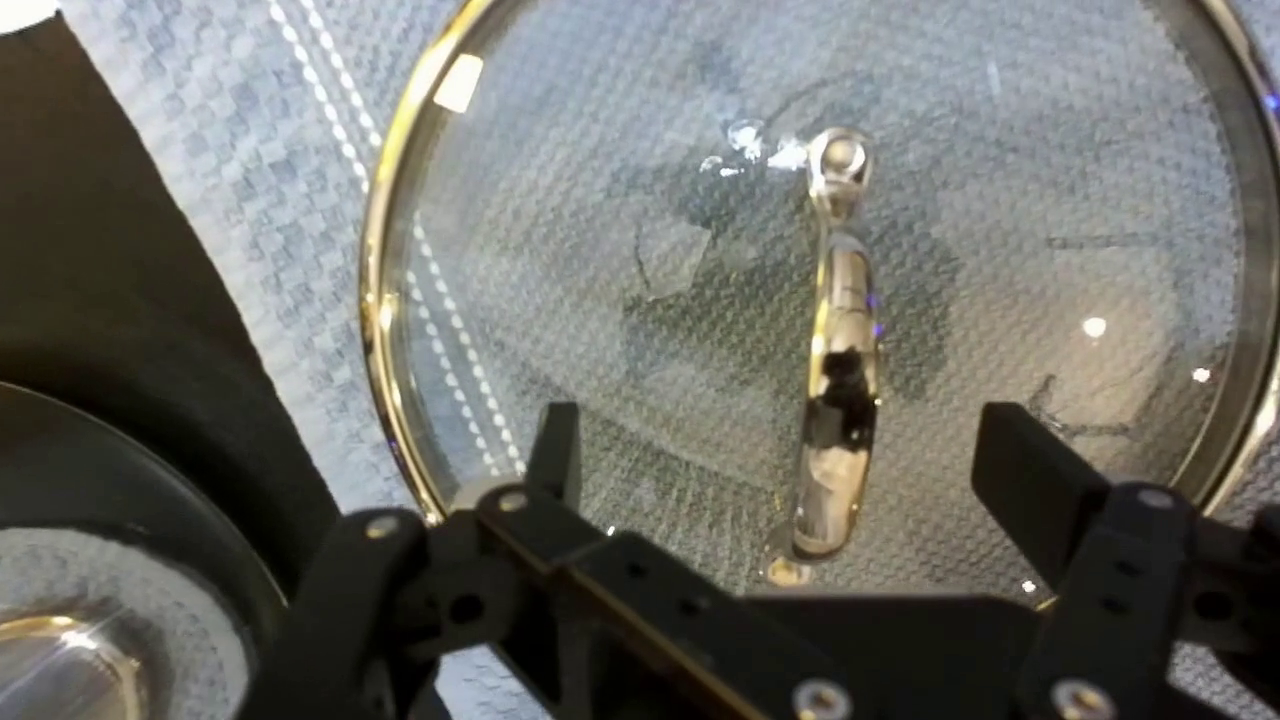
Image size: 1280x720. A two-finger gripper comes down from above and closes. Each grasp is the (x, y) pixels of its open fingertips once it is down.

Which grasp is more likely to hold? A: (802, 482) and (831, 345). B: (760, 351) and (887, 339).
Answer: B

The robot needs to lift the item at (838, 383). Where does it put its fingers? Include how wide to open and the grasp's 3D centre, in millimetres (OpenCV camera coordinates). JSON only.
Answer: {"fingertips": [[746, 347], [901, 356]], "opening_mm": 36, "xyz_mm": [42, -2, 172]}

